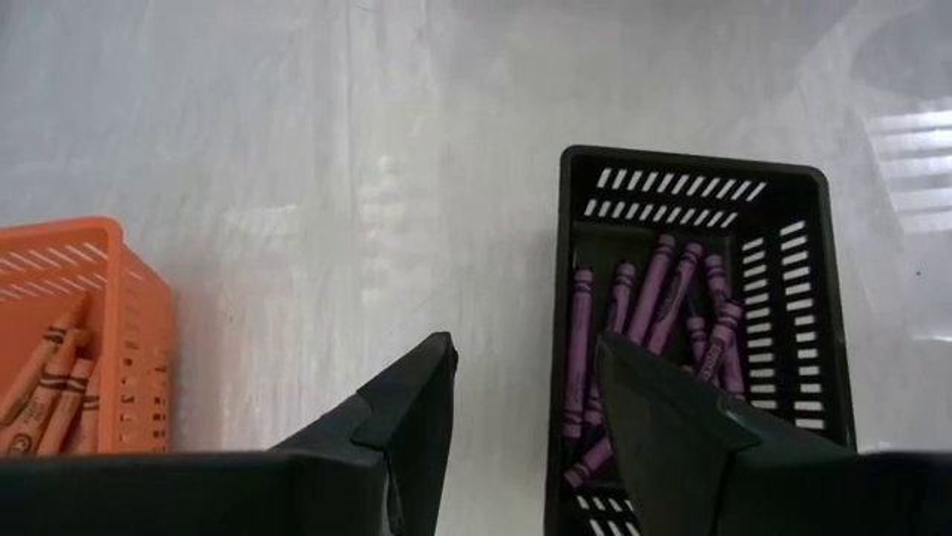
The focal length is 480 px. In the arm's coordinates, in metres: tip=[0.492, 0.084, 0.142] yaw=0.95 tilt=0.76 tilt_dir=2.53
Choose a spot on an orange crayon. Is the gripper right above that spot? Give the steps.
Orange crayon: pixel (18, 395)
Where the gripper would land: (506, 420)
Offset right in the image ≈ -0.213 m
Offset up in the image ≈ 0.007 m
Image right, in the arm's axes = (cos(yaw), sin(yaw)) = (cos(0.95), sin(0.95)) = (0.582, 0.813)
Image up, in the arm's axes = (-sin(yaw), cos(yaw)) = (-0.813, 0.582)
Move = offset right · image right + offset up · image up = -0.213 · (0.582, 0.813) + 0.007 · (-0.813, 0.582) = (-0.130, -0.169) m
Goal = tip + move = (0.492, 0.084) + (-0.130, -0.169) = (0.362, -0.085) m
Distance to move = √((-0.130)² + (-0.169)²) = 0.213 m
Lined up (within 0.02 m)? 0.213 ≥ 0.02, so no
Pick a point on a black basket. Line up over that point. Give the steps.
Black basket: pixel (748, 207)
Where the gripper would land: (506, 420)
Offset right in the image ≈ 0.114 m
Offset up in the image ≈ 0.090 m
Image right, in the arm's axes = (cos(yaw), sin(yaw)) = (cos(0.95), sin(0.95)) = (0.582, 0.813)
Image up, in the arm's axes = (-sin(yaw), cos(yaw)) = (-0.813, 0.582)
Move = offset right · image right + offset up · image up = 0.114 · (0.582, 0.813) + 0.090 · (-0.813, 0.582) = (-0.007, 0.145) m
Goal = tip + move = (0.492, 0.084) + (-0.007, 0.145) = (0.485, 0.229) m
Distance to move = √((-0.007)² + 0.145²) = 0.145 m
Lined up to begin with (within 0.02 m)? 0.145 ≥ 0.02, so no
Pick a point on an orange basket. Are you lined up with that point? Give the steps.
Orange basket: pixel (67, 258)
Where the gripper would land: (506, 420)
Offset right in the image ≈ -0.186 m
Offset up in the image ≈ 0.059 m
Image right, in the arm's axes = (cos(yaw), sin(yaw)) = (cos(0.95), sin(0.95)) = (0.582, 0.813)
Image up, in the arm's axes = (-sin(yaw), cos(yaw)) = (-0.813, 0.582)
Move = offset right · image right + offset up · image up = -0.186 · (0.582, 0.813) + 0.059 · (-0.813, 0.582) = (-0.156, -0.117) m
Goal = tip + move = (0.492, 0.084) + (-0.156, -0.117) = (0.336, -0.033) m
Distance to move = √((-0.156)² + (-0.117)²) = 0.195 m
Lined up (within 0.02 m)? 0.195 ≥ 0.02, so no
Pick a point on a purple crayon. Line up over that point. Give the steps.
Purple crayon: pixel (656, 273)
Where the gripper would land: (506, 420)
Offset right in the image ≈ 0.074 m
Offset up in the image ≈ 0.067 m
Image right, in the arm's axes = (cos(yaw), sin(yaw)) = (cos(0.95), sin(0.95)) = (0.582, 0.813)
Image up, in the arm's axes = (-sin(yaw), cos(yaw)) = (-0.813, 0.582)
Move = offset right · image right + offset up · image up = 0.074 · (0.582, 0.813) + 0.067 · (-0.813, 0.582) = (-0.011, 0.099) m
Goal = tip + move = (0.492, 0.084) + (-0.011, 0.099) = (0.481, 0.183) m
Distance to move = √((-0.011)² + 0.099²) = 0.100 m
Lined up to begin with (within 0.02 m)? 0.100 ≥ 0.02, so no
